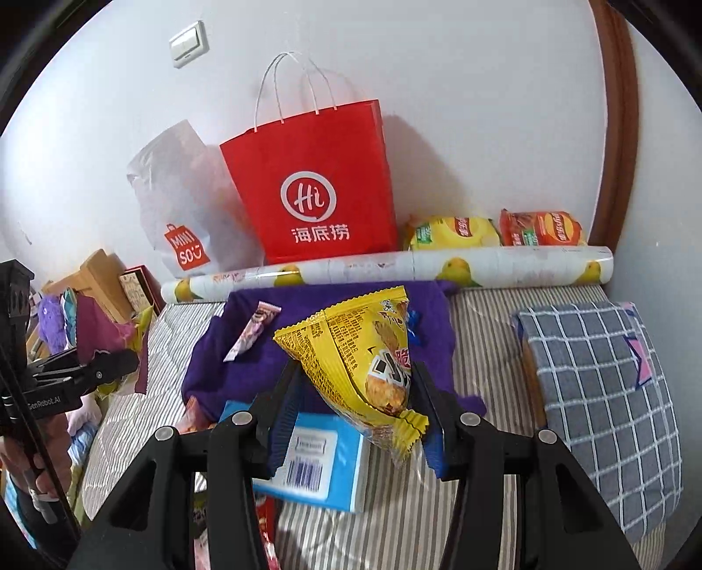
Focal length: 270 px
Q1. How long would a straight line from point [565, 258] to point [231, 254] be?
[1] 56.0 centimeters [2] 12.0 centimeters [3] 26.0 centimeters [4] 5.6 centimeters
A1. 1

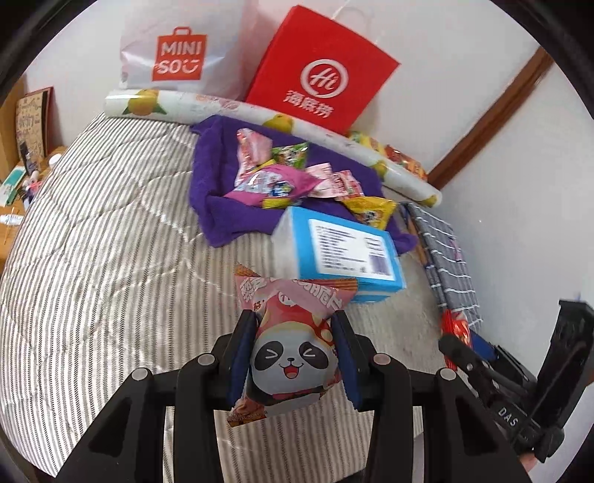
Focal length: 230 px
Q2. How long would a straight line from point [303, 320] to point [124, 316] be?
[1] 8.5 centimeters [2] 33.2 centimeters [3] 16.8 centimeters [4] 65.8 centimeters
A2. 3

